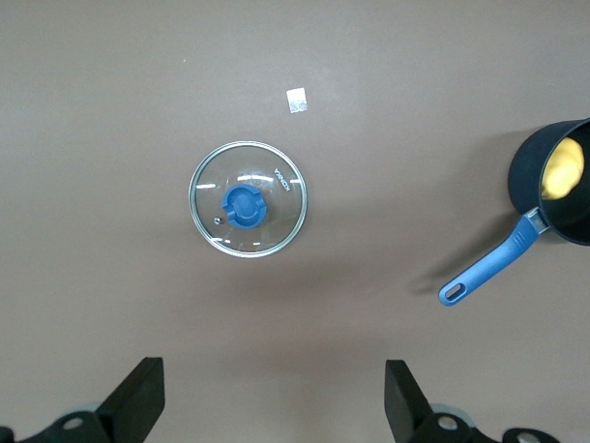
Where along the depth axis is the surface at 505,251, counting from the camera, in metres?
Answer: 0.468 metres.
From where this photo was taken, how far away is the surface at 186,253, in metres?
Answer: 0.567 metres.
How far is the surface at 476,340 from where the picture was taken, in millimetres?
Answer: 599 millimetres.
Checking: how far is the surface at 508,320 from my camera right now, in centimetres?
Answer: 59.2 centimetres.
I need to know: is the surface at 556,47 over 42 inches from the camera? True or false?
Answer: False.
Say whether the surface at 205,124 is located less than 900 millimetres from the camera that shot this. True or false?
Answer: True.
